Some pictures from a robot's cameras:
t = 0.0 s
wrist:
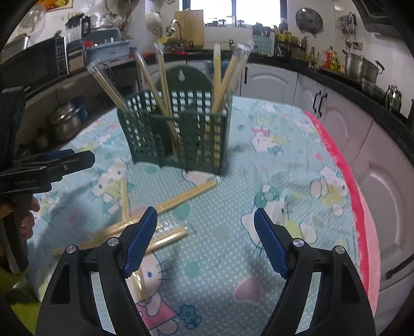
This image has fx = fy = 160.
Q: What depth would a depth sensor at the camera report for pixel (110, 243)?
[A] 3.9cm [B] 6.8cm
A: [B]
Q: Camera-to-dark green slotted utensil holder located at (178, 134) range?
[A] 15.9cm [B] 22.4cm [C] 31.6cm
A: [B]
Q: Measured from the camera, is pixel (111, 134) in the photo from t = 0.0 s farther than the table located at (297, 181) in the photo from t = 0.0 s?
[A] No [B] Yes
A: [B]
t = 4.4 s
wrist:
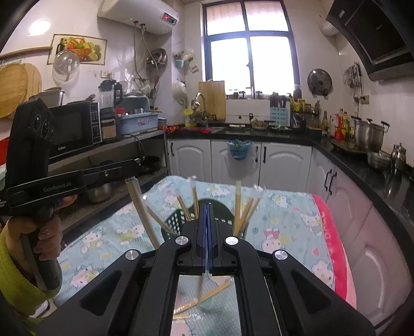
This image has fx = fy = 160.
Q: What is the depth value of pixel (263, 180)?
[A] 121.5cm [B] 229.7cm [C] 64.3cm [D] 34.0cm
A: [A]
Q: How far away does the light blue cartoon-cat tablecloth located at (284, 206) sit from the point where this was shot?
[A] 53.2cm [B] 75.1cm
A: [A]
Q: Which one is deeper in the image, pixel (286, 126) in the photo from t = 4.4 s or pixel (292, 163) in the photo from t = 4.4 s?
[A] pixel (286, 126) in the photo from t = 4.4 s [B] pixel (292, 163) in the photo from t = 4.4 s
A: [A]
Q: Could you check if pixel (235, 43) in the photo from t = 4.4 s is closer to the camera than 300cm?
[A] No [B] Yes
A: [B]
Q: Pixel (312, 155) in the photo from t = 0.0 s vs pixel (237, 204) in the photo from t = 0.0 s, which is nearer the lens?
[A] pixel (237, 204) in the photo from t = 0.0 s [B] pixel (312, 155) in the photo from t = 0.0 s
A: [A]
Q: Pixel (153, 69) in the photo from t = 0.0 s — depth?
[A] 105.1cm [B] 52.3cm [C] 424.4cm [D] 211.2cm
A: [A]
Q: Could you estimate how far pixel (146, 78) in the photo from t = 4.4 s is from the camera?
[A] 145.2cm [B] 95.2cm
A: [A]
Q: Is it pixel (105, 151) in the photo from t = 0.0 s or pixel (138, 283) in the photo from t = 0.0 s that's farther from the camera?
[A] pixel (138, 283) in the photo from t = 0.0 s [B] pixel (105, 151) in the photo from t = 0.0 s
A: [B]
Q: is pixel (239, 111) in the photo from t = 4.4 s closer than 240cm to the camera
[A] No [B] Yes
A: [B]
